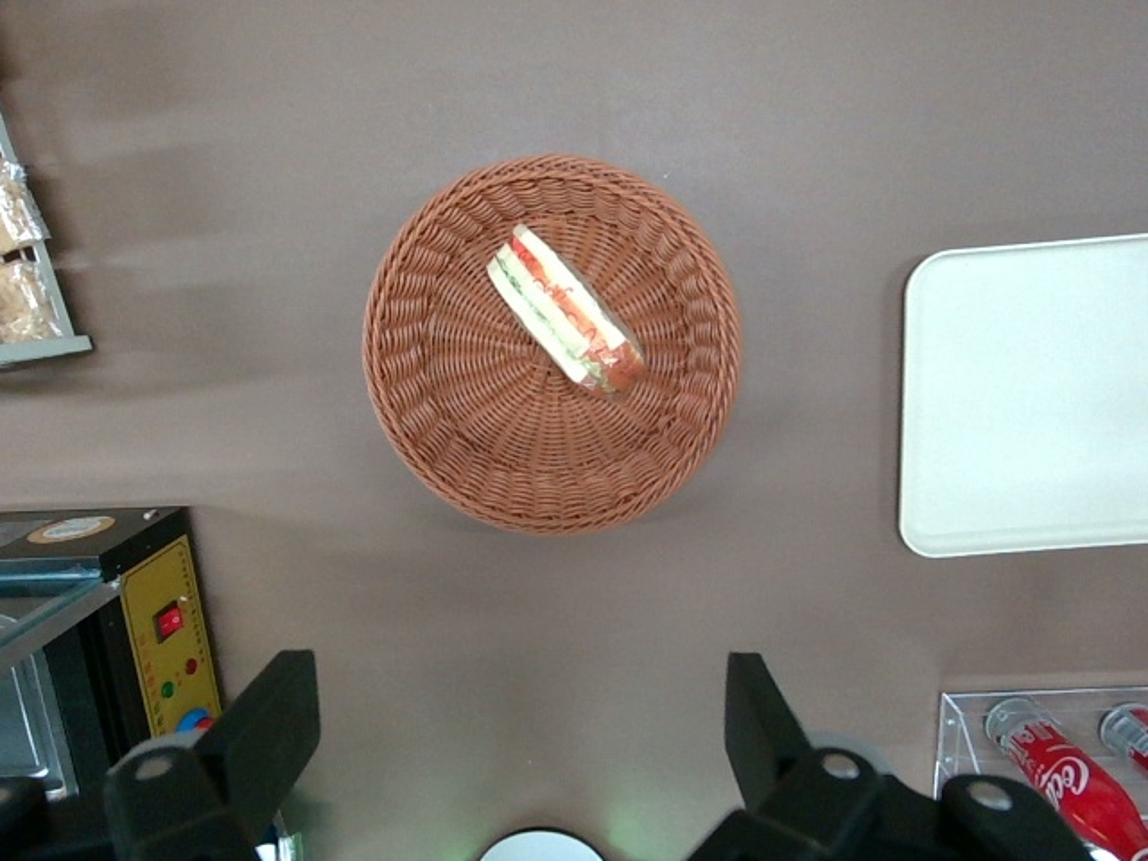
For the round reddish-brown wicker basket, the width is 29.3 cm.
Comparing how far the round reddish-brown wicker basket and the sandwich are from the camera, the farther is the round reddish-brown wicker basket.
The estimated depth of the cream tray from the camera is 58.7 cm.
